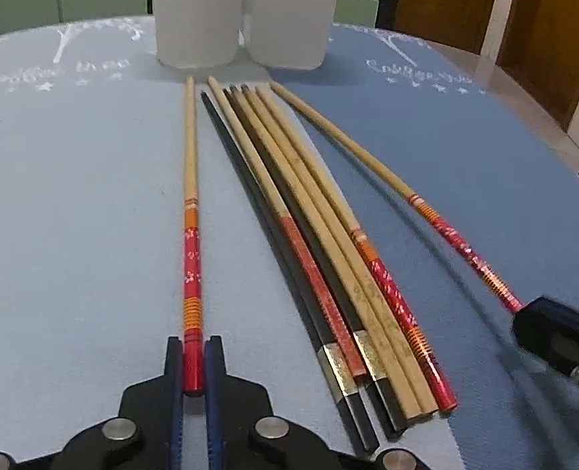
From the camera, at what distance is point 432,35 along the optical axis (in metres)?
2.420

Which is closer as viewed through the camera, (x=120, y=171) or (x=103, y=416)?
(x=103, y=416)

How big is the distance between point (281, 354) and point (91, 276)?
0.262 feet

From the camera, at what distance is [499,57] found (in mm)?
2400

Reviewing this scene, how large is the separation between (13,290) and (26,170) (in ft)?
0.276

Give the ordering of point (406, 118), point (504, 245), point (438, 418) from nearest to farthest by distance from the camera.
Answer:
1. point (438, 418)
2. point (504, 245)
3. point (406, 118)

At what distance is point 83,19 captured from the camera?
5.410 feet

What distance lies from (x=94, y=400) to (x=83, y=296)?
4.3 cm

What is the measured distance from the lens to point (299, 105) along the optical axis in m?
0.268

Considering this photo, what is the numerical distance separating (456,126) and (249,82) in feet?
0.542

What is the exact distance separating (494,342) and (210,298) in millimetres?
125

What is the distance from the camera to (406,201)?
20.8 centimetres

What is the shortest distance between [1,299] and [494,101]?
433 millimetres

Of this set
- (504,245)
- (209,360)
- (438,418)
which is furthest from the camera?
(504,245)

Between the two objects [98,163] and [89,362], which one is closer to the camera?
[89,362]

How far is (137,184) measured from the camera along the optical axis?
0.191m

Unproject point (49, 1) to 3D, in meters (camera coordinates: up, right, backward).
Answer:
(1.186, -1.107, -1.532)

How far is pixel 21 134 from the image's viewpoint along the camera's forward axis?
8.19 inches

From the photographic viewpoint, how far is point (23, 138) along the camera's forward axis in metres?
0.205

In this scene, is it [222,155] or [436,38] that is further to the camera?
[436,38]

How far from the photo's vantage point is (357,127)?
26.5cm

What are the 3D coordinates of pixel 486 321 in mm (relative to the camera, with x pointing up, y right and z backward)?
(-37, 91, -168)

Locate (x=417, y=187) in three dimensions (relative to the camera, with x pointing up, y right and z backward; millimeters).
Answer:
(27, 75, -229)
